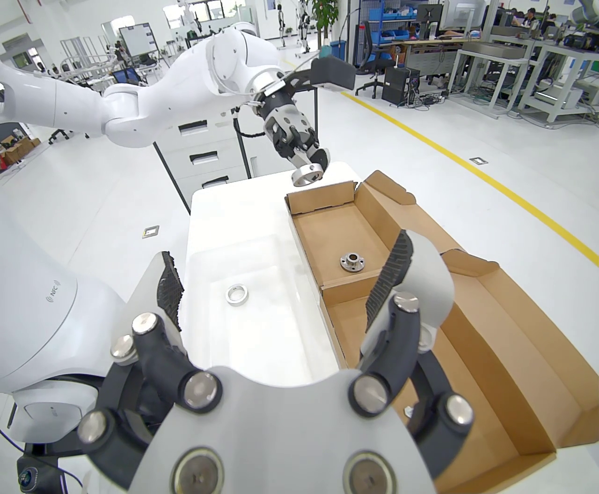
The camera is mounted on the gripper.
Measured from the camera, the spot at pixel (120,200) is 2151 mm away.
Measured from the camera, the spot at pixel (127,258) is 1590 mm away.
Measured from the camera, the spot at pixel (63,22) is 4109 mm away.
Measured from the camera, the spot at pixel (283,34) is 5010 mm away.
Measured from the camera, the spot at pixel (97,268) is 1557 mm away.
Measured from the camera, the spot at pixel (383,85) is 3220 mm away.
